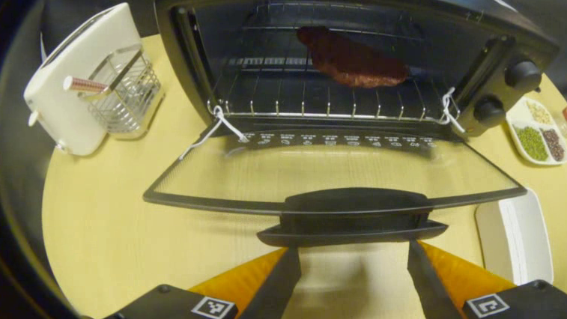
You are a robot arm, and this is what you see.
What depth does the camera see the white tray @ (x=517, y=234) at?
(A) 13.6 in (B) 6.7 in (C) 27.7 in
(B) 6.7 in
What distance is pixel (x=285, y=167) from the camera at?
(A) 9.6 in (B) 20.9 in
(A) 9.6 in
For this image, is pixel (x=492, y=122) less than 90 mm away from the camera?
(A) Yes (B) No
(B) No
